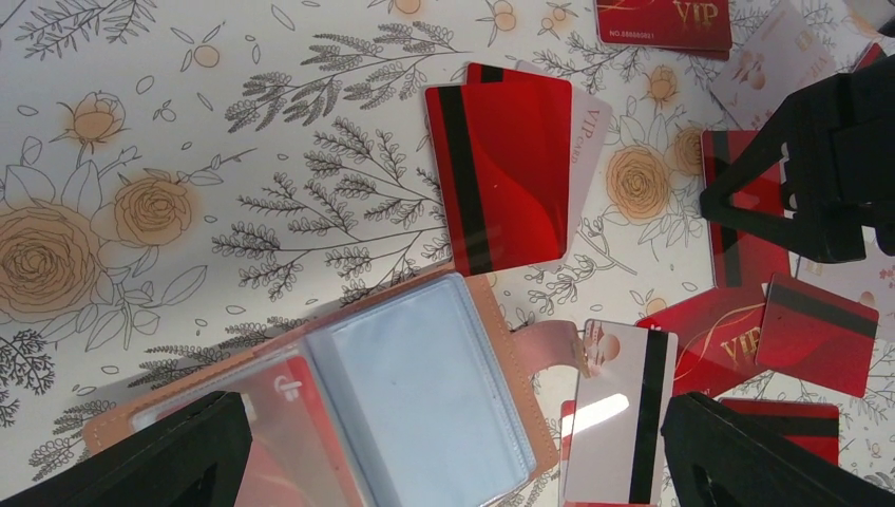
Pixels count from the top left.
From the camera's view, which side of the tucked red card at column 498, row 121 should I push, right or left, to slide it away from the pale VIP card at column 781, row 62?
right
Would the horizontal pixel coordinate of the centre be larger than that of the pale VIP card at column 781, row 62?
no
